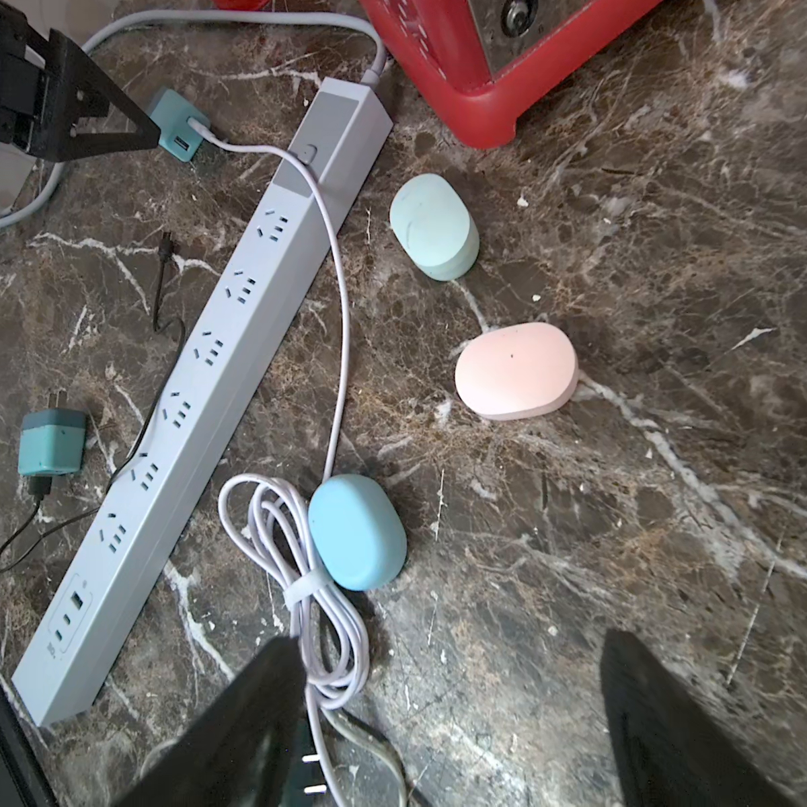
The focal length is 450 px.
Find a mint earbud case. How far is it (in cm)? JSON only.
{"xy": [433, 226], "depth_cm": 25.0}
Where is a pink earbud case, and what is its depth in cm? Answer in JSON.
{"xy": [517, 374], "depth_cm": 21.4}
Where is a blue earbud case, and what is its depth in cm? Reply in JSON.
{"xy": [359, 532], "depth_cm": 22.7}
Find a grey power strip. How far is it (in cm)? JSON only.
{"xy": [198, 364], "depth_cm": 29.2}
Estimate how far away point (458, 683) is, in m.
0.22
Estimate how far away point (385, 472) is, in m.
0.26
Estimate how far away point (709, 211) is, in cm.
22.2
